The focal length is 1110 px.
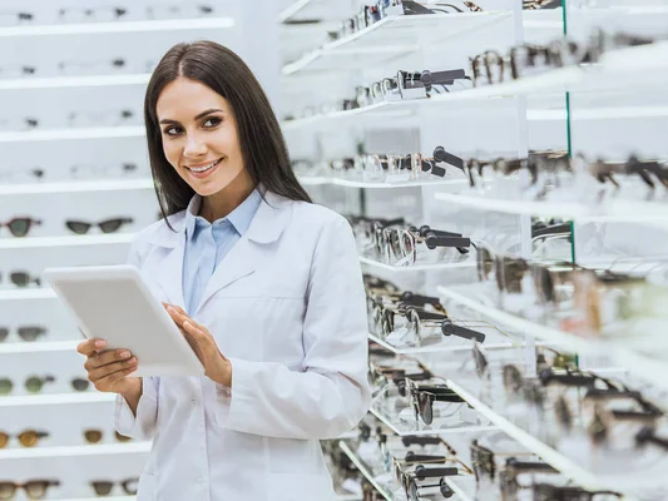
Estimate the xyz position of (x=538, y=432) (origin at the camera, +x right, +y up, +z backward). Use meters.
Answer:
(0.37, -0.33, -2.01)

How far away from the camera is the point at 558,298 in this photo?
6.73ft

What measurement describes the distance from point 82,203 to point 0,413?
1.31 m

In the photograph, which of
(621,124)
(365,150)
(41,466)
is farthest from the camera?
(41,466)

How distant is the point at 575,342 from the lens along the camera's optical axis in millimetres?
1819

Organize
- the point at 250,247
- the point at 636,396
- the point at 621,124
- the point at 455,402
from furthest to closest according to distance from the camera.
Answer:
the point at 455,402 > the point at 250,247 > the point at 621,124 > the point at 636,396

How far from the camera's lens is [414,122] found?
161 inches

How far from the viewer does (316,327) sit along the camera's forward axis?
2431 millimetres

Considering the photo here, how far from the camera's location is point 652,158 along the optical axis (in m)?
1.88

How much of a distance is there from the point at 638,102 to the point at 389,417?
207 cm

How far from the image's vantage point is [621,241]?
83.7 inches

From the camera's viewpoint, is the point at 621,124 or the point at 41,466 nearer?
the point at 621,124

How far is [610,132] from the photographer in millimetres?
2161

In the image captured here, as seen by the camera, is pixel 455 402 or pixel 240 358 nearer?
pixel 240 358

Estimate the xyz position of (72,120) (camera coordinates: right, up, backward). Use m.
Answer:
(-1.50, 0.74, -6.35)

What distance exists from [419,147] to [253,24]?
97.5 inches

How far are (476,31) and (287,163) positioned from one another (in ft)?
3.77

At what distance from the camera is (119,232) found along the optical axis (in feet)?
20.9

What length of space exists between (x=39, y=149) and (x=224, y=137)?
4284mm

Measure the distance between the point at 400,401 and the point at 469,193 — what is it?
143 centimetres

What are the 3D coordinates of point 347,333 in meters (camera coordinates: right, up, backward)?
(0.03, -0.18, -2.43)

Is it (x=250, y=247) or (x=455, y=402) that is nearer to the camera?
(x=250, y=247)

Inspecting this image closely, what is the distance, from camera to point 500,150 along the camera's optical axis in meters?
3.22
